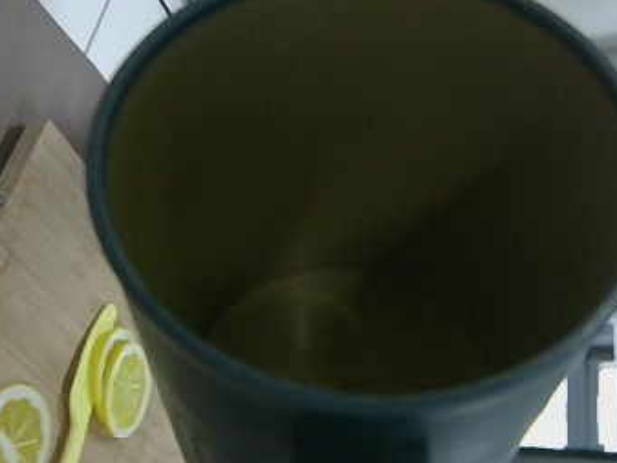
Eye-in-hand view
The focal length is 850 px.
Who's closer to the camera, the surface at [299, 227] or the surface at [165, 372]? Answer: The nearer one is the surface at [165, 372].
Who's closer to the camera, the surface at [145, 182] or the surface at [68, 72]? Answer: The nearer one is the surface at [145, 182].
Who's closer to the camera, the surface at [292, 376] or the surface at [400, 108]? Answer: The nearer one is the surface at [400, 108].
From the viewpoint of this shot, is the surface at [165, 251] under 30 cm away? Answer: yes
